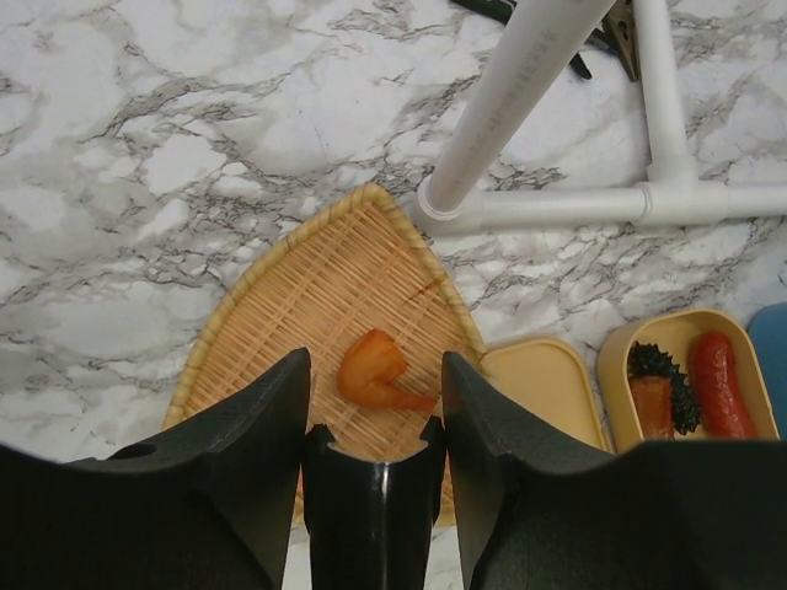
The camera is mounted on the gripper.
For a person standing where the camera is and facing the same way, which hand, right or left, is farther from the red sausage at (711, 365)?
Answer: left
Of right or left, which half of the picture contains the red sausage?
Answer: right
